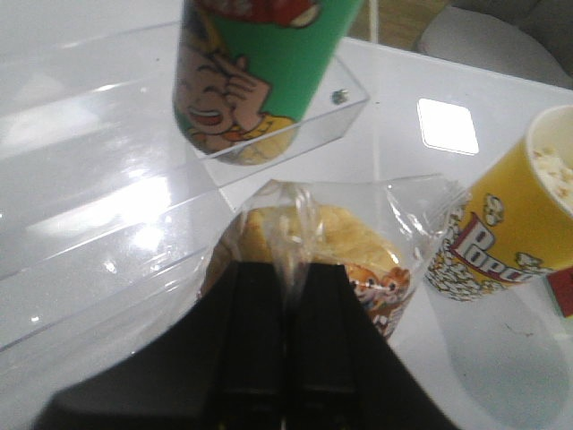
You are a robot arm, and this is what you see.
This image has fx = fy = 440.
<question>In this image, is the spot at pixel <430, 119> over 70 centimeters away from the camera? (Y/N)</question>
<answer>N</answer>
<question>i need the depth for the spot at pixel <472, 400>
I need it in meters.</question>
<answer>Depth: 0.389 meters.</answer>
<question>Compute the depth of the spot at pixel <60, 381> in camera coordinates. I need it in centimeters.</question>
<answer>Somewhere near 31.2 centimeters.</answer>
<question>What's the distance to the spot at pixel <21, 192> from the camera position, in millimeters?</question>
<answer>375 millimeters.</answer>
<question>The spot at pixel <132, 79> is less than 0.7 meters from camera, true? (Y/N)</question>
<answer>Y</answer>
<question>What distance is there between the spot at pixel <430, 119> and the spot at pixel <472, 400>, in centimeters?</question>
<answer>Close to 33.3 centimeters.</answer>
